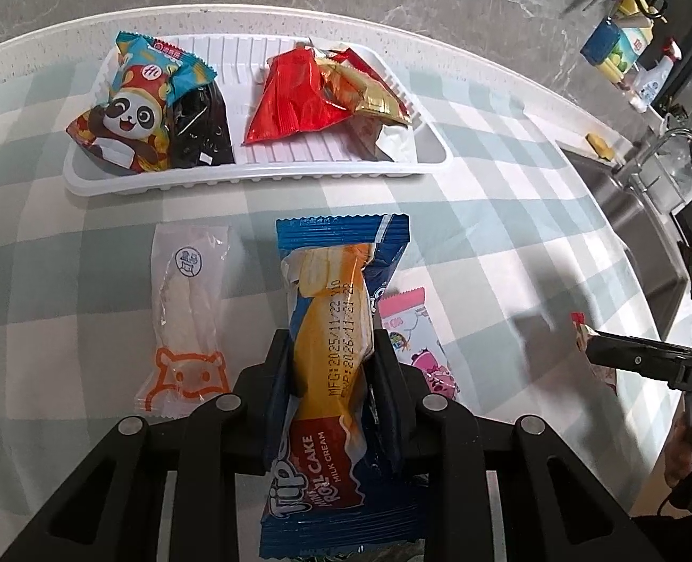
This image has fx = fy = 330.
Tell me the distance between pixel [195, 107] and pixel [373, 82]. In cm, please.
around 13.0 cm

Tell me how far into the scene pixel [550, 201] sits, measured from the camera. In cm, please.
around 33.3 cm

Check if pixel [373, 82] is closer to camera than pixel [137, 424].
nope

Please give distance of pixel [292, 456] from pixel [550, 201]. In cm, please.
around 39.0 cm

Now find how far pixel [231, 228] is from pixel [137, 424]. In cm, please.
around 13.7 cm

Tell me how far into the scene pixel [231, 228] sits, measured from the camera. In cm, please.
around 18.2 cm

